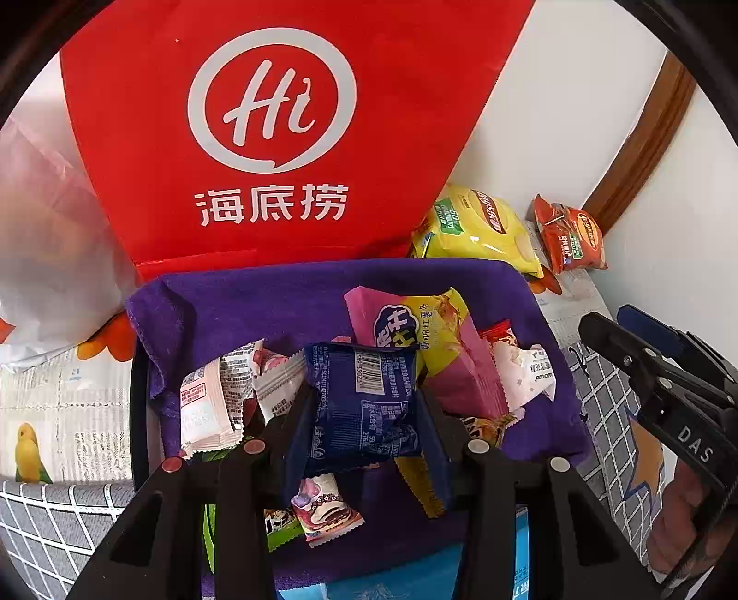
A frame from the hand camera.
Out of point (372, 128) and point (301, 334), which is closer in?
The closer one is point (372, 128).

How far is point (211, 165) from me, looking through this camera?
0.121 m from the camera.

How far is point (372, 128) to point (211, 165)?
Approximately 0.089 m.

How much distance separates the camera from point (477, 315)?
Somewhere near 0.246 m.

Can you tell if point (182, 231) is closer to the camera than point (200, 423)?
No

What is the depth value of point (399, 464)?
0.172 m.

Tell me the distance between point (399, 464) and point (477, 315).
Best guess: 0.148 m.

